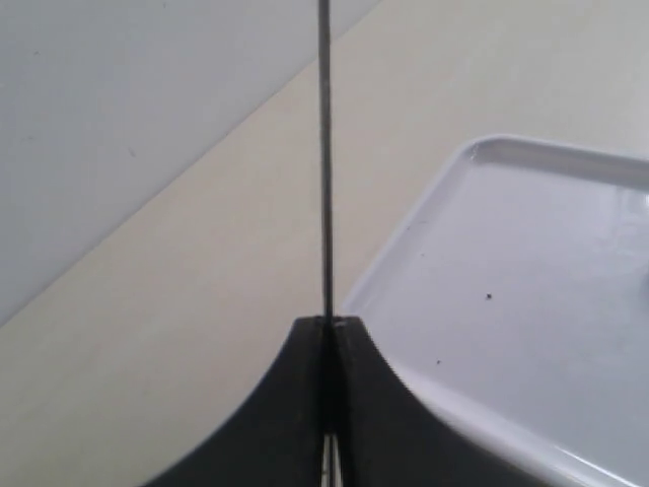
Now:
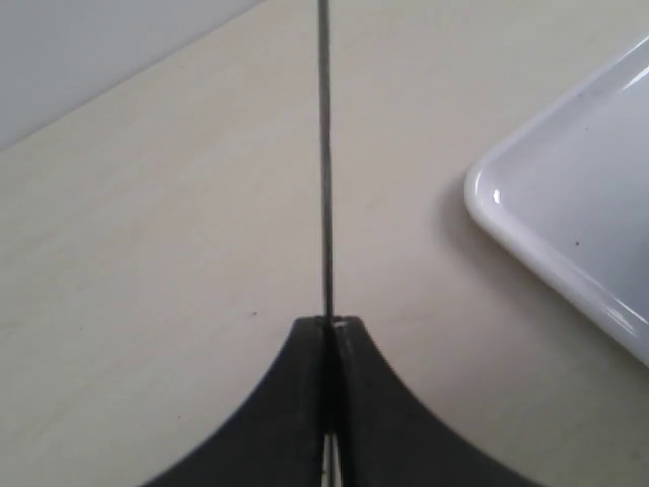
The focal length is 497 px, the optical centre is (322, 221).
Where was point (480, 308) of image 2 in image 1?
hidden
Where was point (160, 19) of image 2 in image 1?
[34, 258]
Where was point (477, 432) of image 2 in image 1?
out of view
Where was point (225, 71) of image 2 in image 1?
[104, 287]
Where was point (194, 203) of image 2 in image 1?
[81, 433]
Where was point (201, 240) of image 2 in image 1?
[91, 473]
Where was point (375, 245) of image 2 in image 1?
hidden
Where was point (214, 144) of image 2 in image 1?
[98, 363]
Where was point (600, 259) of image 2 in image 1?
[462, 372]
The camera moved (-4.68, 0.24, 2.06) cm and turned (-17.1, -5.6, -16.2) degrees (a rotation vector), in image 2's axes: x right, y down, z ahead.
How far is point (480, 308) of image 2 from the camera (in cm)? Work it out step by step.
Match in image 1: hidden, so can't triangulate
Depth ≈ 22.5 cm
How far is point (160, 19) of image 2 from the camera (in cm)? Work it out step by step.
Match in image 1: (34, 258)
Lens distortion: small
Corrected for the turn = (34, 258) rotated by (17.1, 5.6, 16.2) degrees = (106, 35)
Parallax in x = 106 − 160 = -54 px
Pixels from centre = 106 − 322 = -216 px
Depth = (focal length × move right − pixels from centre × move ahead) ÷ parallax = (497 × (-4.68) − (-216) × 2.06) ÷ (-54) = (-2325.96 − (-444.96)) ÷ (-54) = -1881 ÷ (-54) = 34.8 cm
